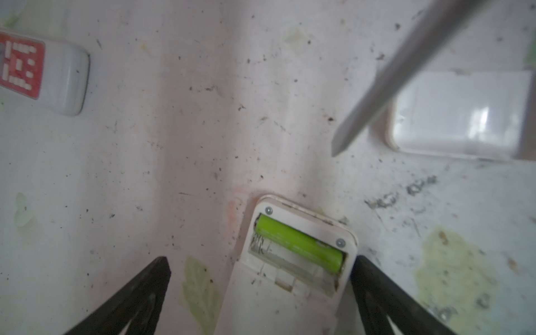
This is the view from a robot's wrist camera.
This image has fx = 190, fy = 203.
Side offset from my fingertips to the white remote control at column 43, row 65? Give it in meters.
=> Left 0.18 m.
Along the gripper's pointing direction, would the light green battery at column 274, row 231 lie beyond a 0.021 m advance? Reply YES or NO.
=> NO.
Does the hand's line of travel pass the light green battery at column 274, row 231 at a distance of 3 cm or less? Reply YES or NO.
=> YES.
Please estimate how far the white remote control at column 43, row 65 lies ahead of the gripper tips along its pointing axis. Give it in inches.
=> 4 in.
